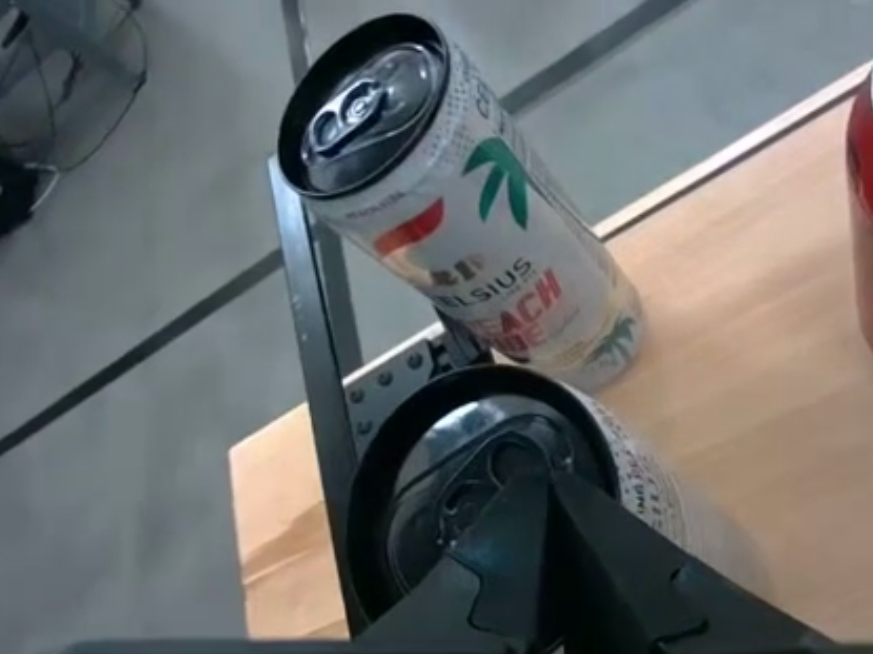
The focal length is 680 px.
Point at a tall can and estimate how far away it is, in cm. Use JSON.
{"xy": [411, 167], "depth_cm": 15.8}
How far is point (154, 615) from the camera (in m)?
1.678
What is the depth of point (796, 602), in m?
0.226
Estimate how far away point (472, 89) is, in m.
0.164
